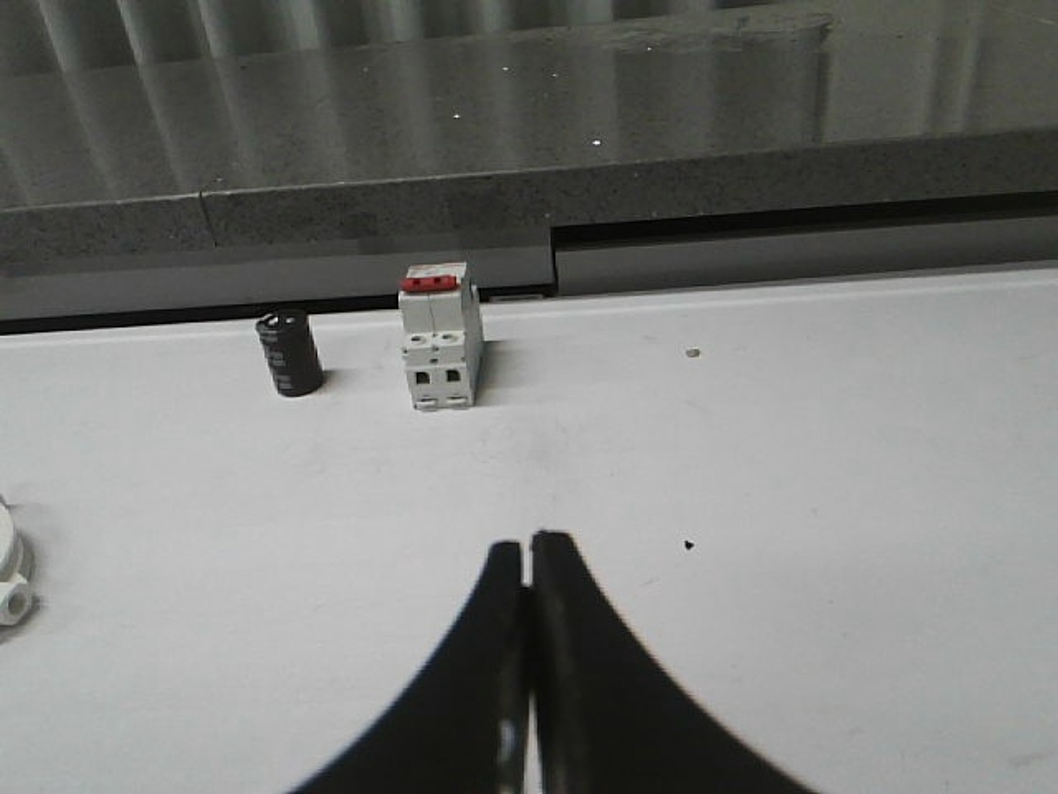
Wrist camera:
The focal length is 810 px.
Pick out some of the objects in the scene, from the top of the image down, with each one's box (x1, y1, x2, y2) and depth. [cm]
white plastic object: [398, 263, 483, 410], 44.5 cm
black cylinder: [256, 309, 324, 397], 46.9 cm

